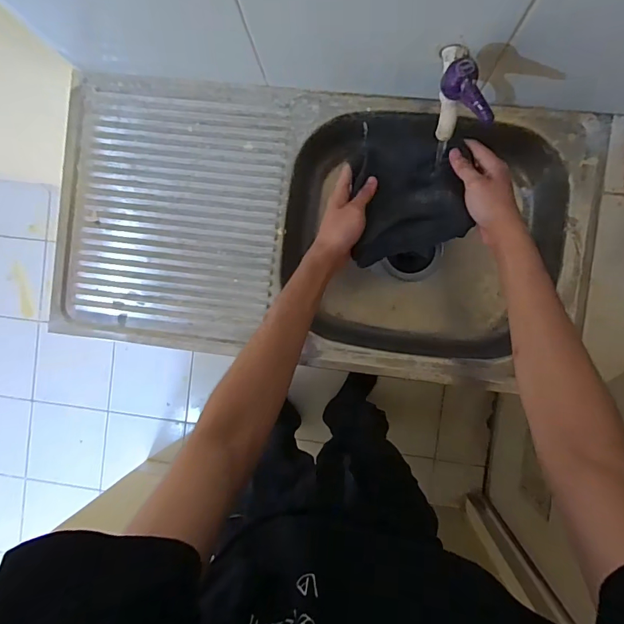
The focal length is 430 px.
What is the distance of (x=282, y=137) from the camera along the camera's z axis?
65.2cm

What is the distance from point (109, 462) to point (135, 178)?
1.323 m

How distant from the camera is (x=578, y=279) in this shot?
1.997ft

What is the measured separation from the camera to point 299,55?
0.603 m

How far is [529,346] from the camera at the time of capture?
470mm

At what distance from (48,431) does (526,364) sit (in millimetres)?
1807

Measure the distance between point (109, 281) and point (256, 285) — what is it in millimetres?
233

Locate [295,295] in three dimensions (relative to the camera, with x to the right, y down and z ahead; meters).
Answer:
(-0.021, -0.020, 0.518)

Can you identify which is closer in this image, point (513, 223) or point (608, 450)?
point (608, 450)

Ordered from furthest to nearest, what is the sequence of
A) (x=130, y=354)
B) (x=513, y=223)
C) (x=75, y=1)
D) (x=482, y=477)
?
(x=130, y=354)
(x=482, y=477)
(x=75, y=1)
(x=513, y=223)

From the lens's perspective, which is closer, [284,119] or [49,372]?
[284,119]

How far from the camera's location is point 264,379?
477 mm

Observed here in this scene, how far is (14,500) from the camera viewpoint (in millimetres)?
1708

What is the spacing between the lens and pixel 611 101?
0.569 m

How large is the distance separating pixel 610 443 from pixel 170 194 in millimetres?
647

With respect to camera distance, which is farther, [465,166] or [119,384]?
[119,384]

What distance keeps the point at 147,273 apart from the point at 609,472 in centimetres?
63.3

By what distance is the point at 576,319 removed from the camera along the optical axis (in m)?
0.612

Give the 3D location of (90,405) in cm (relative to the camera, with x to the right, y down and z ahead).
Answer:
(-83.5, 35.3, 163.0)

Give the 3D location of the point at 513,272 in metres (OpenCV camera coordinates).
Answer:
(0.232, -0.046, 0.495)

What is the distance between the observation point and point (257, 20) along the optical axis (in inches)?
22.19

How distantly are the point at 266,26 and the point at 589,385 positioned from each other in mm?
577

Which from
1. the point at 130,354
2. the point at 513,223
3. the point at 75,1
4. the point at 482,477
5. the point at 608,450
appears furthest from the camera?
the point at 130,354
